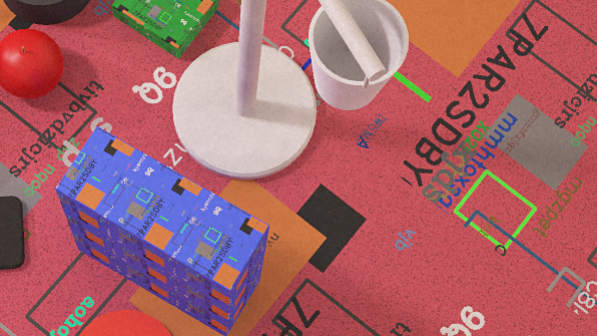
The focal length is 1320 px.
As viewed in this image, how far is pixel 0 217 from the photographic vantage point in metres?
1.263

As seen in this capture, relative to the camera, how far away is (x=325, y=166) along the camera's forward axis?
1.309 m

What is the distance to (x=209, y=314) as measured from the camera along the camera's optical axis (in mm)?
1192

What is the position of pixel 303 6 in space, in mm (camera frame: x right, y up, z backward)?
(5, 166, -1360)

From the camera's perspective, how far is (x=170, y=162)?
1.300 metres

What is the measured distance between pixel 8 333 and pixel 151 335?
13.4cm

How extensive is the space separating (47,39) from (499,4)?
46.6 cm

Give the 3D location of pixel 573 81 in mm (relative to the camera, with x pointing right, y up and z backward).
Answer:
(283, 89, -1355)

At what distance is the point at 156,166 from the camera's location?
1079mm

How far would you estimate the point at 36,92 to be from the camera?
127.3 centimetres

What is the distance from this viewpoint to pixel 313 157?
1311 mm

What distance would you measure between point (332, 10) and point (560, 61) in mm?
553

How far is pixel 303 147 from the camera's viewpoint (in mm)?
1301

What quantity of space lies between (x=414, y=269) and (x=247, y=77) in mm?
254
